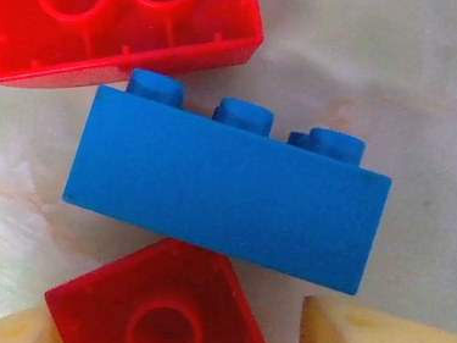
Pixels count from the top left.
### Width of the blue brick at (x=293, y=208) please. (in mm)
About 24 millimeters

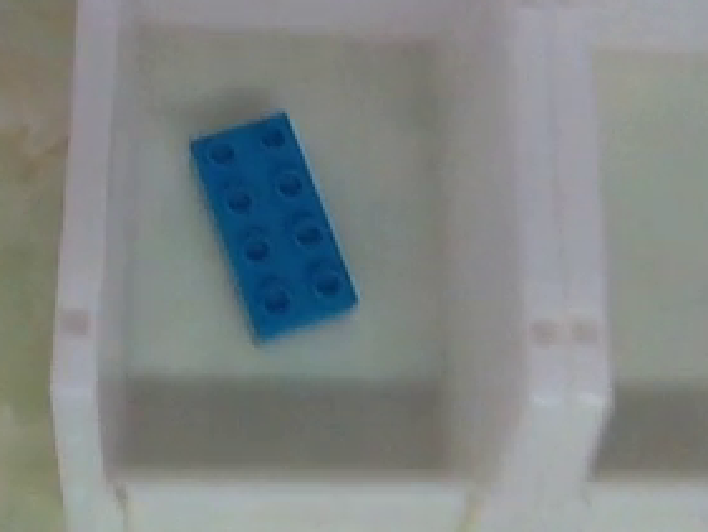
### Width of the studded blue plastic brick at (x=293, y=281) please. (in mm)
About 32 millimeters

